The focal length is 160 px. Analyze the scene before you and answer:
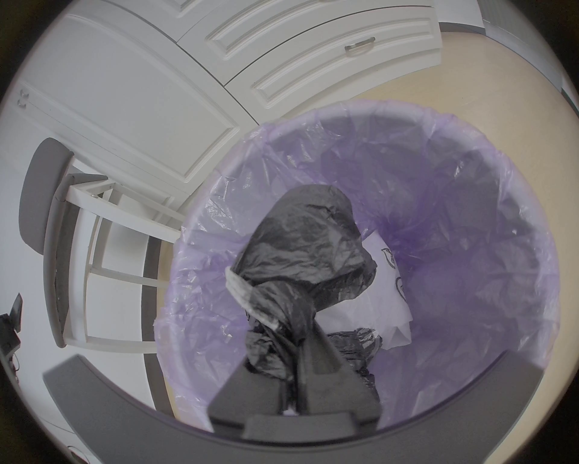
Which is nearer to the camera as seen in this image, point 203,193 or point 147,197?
point 203,193

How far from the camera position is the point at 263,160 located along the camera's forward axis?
10.8 cm

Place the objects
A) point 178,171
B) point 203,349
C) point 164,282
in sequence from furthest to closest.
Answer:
point 164,282
point 178,171
point 203,349

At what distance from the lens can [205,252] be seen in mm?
126

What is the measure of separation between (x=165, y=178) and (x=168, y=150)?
122mm

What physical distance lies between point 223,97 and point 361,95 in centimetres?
44.6

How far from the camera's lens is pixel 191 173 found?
506 millimetres

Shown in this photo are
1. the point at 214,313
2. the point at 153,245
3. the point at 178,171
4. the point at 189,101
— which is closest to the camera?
the point at 214,313

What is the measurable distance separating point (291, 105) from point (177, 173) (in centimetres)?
46.4

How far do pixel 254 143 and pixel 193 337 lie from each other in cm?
15.6

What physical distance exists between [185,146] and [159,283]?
0.599m

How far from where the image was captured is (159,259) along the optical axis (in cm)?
82.9

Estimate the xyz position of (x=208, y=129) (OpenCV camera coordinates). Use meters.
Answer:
(-0.250, -0.318, 0.395)

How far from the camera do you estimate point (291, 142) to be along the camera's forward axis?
10.0cm

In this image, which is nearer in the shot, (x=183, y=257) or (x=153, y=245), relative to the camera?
(x=183, y=257)

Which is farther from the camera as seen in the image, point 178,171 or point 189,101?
point 178,171

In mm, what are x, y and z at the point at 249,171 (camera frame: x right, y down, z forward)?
(-30, -46, 113)

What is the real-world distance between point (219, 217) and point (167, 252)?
0.939 metres

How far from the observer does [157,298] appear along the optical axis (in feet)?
2.306

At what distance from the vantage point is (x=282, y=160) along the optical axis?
10.8 centimetres

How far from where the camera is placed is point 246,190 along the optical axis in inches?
4.62

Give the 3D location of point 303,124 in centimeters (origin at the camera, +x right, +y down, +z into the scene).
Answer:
(0.9, -7.3, 9.2)

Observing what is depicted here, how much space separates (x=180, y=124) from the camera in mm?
347
